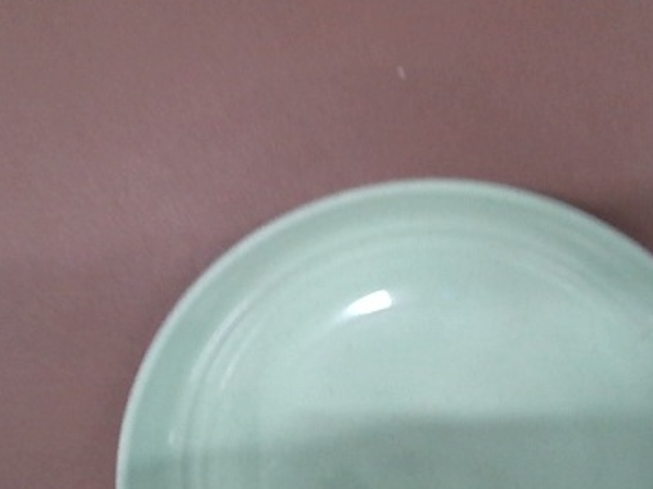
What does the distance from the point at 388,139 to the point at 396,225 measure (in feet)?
0.103

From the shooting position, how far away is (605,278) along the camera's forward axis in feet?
0.687

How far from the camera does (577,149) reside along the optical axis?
22.6 centimetres

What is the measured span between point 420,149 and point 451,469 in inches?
4.18

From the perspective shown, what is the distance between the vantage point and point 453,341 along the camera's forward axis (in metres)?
0.230

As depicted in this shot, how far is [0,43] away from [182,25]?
6.7 centimetres

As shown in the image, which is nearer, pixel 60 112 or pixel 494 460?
pixel 494 460

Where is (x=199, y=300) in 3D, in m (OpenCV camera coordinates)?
(-0.039, 0.018, 0.226)

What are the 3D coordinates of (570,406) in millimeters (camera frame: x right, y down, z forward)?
(78, 52, 223)

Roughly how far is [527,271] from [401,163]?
0.054 meters

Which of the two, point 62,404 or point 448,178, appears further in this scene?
point 62,404

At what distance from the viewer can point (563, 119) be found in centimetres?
22.7

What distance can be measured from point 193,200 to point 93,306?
5.3 cm

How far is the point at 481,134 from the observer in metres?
0.232

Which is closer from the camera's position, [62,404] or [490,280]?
[490,280]

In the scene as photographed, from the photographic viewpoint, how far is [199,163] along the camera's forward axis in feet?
0.823

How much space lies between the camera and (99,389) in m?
0.260

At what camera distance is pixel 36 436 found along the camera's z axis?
26.5cm

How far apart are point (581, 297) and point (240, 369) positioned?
11.3 cm

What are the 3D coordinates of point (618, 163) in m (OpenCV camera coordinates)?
(0.093, -0.026, 0.224)

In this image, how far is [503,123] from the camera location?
0.757 feet
